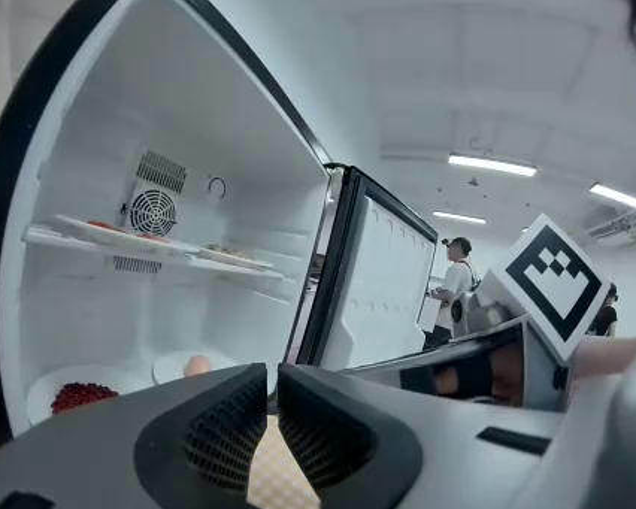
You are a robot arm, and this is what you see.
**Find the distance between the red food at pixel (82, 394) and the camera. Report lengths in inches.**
Roughly 5.9 in

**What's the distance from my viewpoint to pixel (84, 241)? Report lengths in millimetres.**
Roughly 111 mm

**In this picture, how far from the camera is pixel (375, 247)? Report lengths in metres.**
Roughly 0.463 m

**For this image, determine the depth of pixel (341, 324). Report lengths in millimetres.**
Roughly 395 mm

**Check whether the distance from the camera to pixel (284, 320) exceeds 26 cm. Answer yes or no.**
Yes

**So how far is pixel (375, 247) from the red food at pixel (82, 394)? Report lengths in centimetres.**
Roughly 52.8 cm

